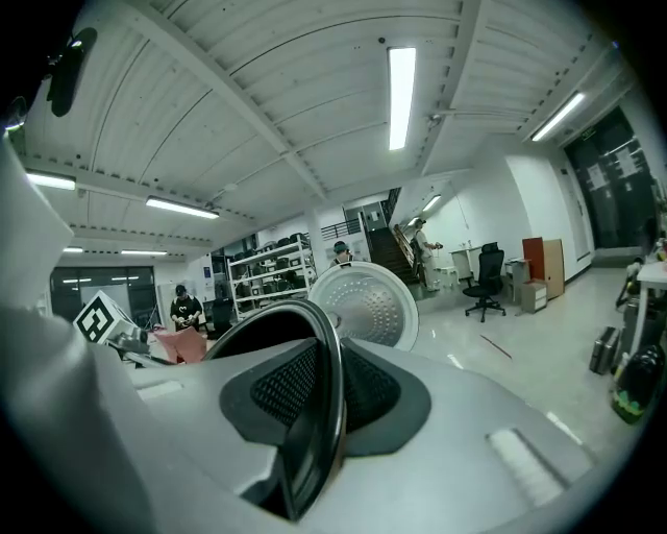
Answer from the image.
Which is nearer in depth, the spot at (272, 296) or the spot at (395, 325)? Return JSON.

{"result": "spot at (395, 325)"}

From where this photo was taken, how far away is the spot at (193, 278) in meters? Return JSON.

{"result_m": 4.80}

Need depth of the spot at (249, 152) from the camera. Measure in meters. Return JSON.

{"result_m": 1.65}

